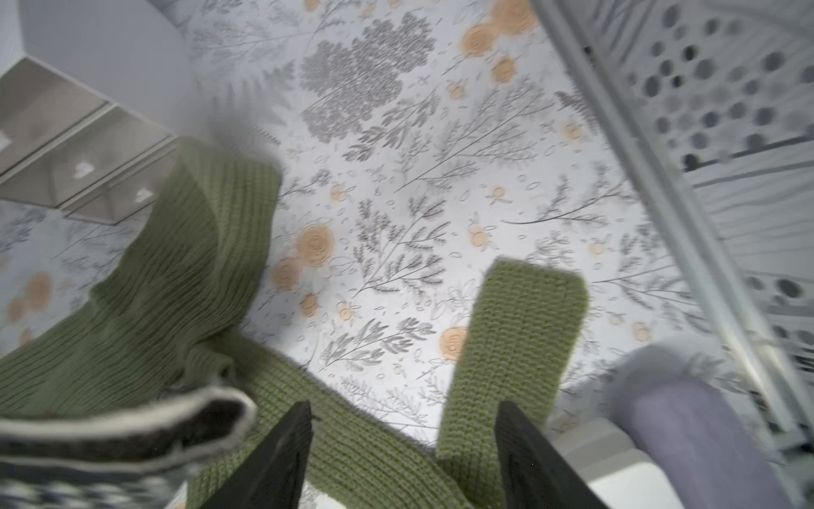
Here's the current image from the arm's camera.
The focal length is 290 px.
Relative to the end effector, the green knitted scarf at [175, 282] falls on the left.
The green knitted scarf at [175, 282] lies ahead of the gripper tips, along the gripper axis, by 19.8 centimetres.
